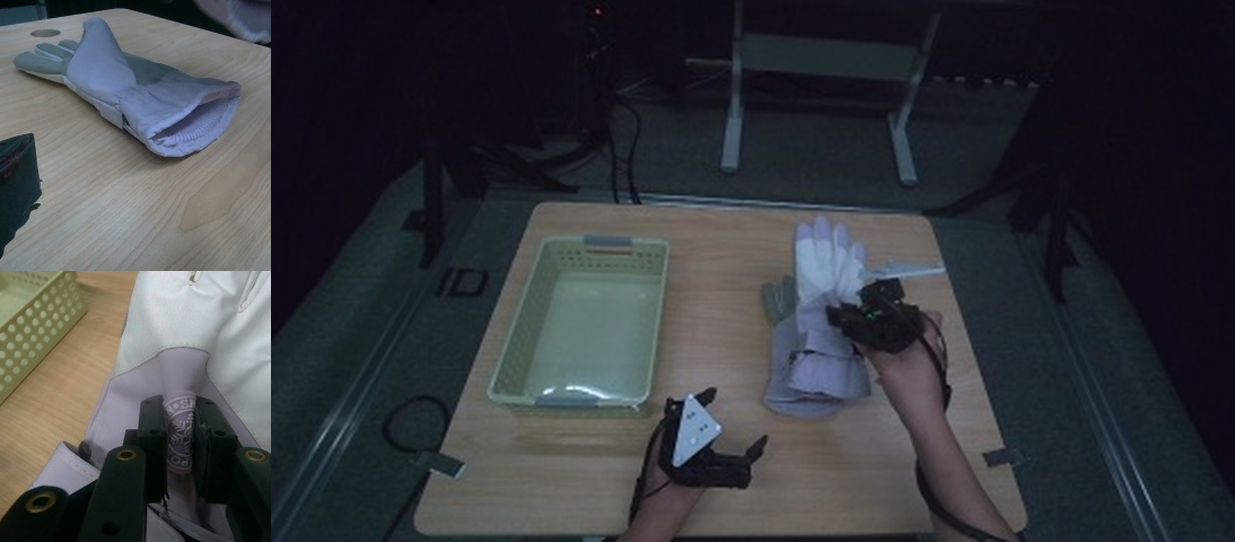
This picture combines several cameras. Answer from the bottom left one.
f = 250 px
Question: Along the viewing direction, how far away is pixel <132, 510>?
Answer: ~5.0 cm

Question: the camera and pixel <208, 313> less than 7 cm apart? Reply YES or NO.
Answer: NO

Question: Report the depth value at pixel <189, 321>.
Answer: ~9.3 cm

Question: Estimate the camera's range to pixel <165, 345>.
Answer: ~9.5 cm

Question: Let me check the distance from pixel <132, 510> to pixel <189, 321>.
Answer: ~7.2 cm

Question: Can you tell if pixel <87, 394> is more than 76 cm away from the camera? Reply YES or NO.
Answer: NO

